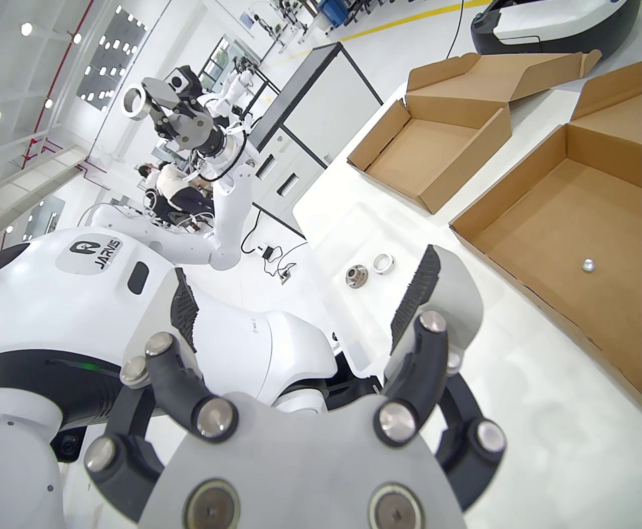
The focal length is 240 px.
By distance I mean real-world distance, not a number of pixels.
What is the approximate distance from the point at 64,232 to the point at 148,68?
20.995 ft

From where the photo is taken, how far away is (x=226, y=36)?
4.543m

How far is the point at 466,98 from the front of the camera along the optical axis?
466 mm

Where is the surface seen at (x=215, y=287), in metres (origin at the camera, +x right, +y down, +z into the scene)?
(-1.278, 0.411, 3.309)

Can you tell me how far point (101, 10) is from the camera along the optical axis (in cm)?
387.2

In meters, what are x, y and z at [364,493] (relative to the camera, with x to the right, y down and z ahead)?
(0.012, 0.049, 0.048)

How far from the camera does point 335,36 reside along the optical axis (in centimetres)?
389.9

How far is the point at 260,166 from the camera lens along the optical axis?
39.52 inches

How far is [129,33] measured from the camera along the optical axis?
4225 millimetres

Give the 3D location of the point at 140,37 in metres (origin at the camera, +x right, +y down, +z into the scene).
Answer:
(-3.216, -4.254, 4.300)

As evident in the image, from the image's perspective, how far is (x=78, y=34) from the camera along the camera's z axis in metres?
3.973

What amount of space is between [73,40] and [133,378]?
7.133 meters

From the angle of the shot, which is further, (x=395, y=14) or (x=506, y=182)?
(x=395, y=14)

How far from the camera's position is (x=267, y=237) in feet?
9.473

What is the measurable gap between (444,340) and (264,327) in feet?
1.582

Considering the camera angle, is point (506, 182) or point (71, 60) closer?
point (506, 182)

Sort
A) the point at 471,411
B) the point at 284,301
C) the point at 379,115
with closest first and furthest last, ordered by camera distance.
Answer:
the point at 471,411
the point at 379,115
the point at 284,301

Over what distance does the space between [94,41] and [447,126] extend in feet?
22.354

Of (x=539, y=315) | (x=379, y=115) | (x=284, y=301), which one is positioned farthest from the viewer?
(x=284, y=301)

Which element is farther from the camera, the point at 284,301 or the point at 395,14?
the point at 395,14

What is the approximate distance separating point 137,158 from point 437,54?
6.040 metres

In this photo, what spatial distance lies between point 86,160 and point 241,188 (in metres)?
6.889

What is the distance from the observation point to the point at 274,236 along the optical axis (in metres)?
2.766
